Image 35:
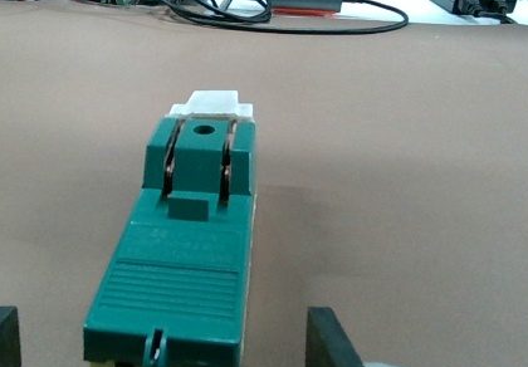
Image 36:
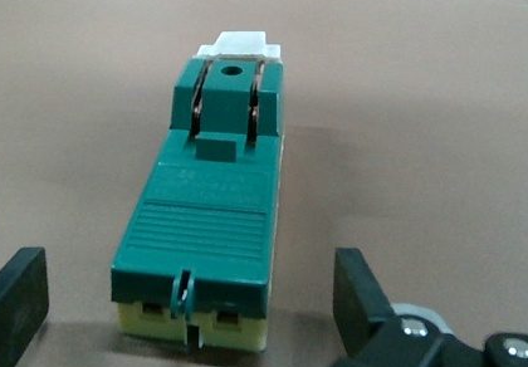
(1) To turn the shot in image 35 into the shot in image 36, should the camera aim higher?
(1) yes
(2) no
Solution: 2
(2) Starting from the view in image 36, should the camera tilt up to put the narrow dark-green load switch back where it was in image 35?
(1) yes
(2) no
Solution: 1
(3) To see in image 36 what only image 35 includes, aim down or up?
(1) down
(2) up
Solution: 2
